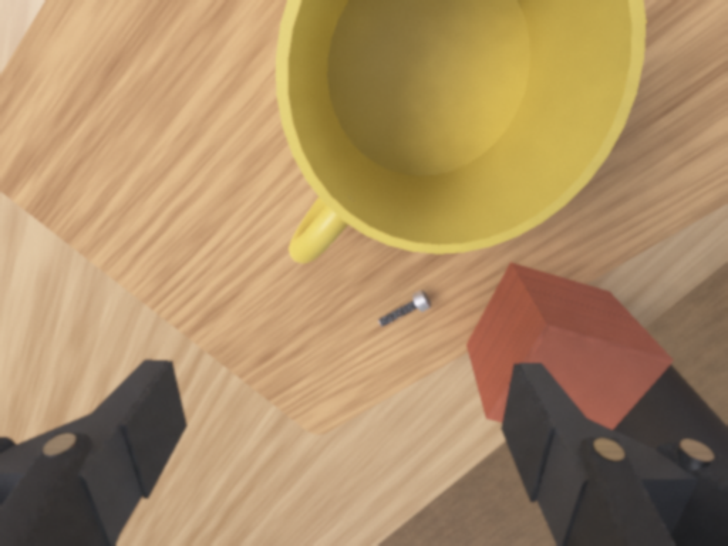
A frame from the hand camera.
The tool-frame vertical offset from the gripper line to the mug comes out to 0.06 metres up.
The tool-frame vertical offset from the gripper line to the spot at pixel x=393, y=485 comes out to 0.21 metres down.
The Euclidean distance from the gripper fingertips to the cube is 0.11 metres.
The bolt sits 0.13 metres from the gripper's fingertips.
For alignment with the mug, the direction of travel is right.
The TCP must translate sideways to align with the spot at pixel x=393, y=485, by 0.03 metres right.
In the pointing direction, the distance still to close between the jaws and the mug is 0.11 metres.
